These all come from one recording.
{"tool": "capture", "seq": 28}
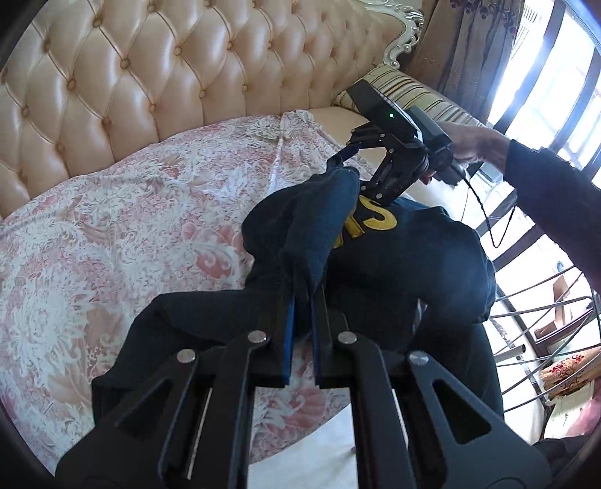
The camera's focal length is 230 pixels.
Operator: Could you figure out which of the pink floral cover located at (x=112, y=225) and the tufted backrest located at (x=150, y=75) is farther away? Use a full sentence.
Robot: Out of the pink floral cover located at (x=112, y=225) and the tufted backrest located at (x=150, y=75), the one further from the camera is the tufted backrest.
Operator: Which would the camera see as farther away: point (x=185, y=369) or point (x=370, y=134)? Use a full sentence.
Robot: Checking point (x=185, y=369) against point (x=370, y=134), the farther from the camera turns out to be point (x=370, y=134).
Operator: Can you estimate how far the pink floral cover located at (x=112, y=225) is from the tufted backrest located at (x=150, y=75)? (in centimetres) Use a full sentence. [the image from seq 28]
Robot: The tufted backrest located at (x=150, y=75) and the pink floral cover located at (x=112, y=225) sit about 34.3 centimeters from each other.
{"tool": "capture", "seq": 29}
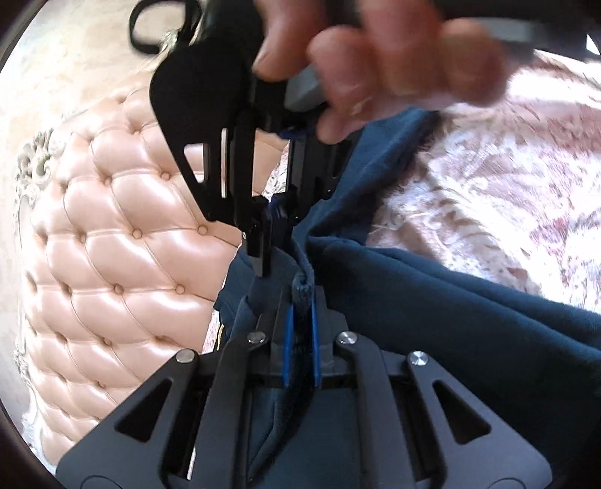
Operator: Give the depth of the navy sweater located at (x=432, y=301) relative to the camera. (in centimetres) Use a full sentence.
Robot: From where the picture was taken, the navy sweater located at (x=432, y=301) is about 9.6 centimeters away.
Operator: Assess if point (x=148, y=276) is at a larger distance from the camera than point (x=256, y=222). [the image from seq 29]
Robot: yes
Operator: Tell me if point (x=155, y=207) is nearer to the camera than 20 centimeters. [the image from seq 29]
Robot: no
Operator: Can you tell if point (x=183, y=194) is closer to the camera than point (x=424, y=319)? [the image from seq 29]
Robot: no
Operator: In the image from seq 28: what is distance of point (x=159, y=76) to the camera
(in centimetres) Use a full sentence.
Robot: The z-distance from the camera to point (x=159, y=76) is 34.9 centimeters.
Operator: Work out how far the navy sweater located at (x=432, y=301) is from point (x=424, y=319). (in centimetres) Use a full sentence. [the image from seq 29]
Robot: The 3D distance between the navy sweater located at (x=432, y=301) and point (x=424, y=319) comes to 1.0 centimeters.
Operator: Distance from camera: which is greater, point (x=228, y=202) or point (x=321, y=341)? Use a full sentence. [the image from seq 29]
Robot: Of point (x=228, y=202) and point (x=321, y=341), the more remote from the camera is point (x=228, y=202).
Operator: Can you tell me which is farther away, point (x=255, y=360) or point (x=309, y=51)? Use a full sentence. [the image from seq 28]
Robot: Seen from the camera, of point (x=255, y=360) and point (x=309, y=51) the further one is point (x=309, y=51).
